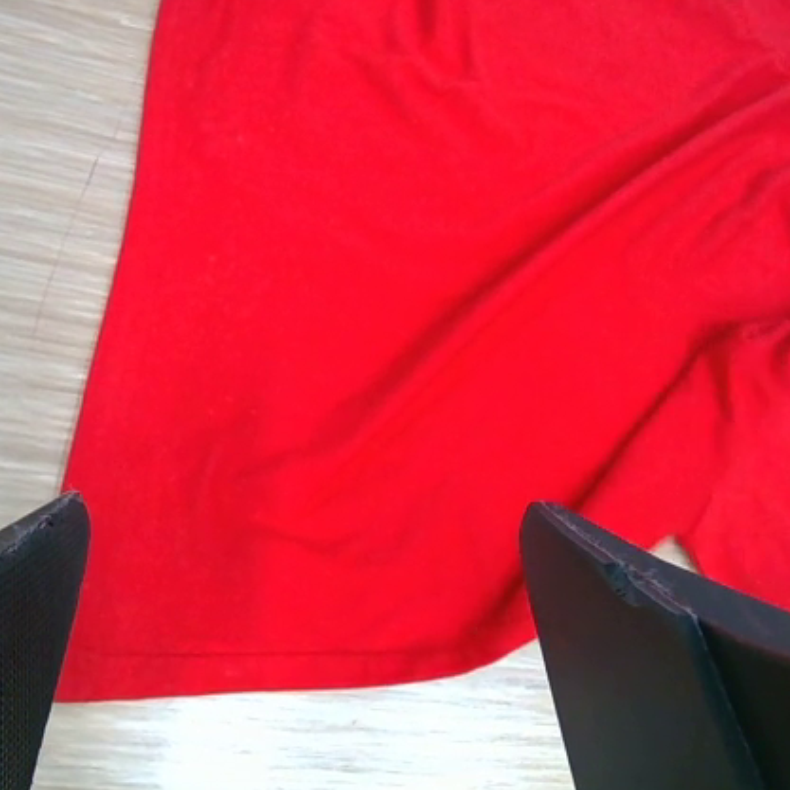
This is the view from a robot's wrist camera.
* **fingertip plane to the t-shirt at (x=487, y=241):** 28 centimeters
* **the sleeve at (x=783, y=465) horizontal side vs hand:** right
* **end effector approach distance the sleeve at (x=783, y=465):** 19 centimeters
